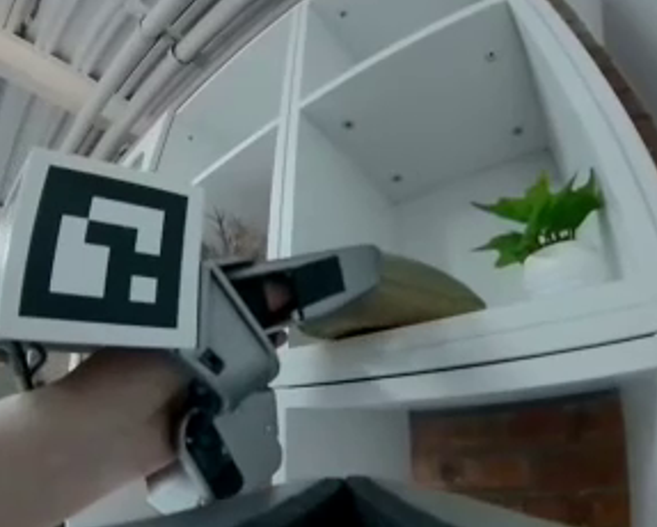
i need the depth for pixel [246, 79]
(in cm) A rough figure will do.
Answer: 70 cm
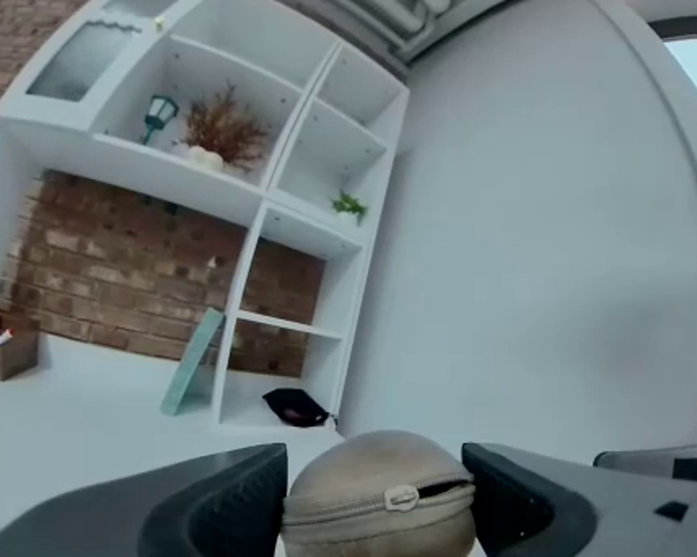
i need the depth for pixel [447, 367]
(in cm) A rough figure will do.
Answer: 58 cm
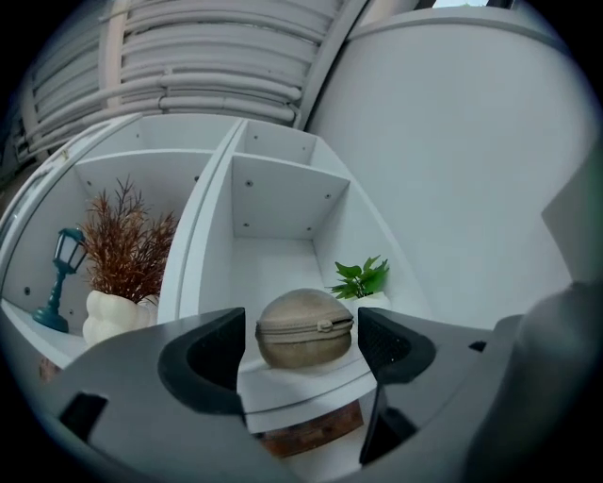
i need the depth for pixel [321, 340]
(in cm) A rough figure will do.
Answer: 8 cm
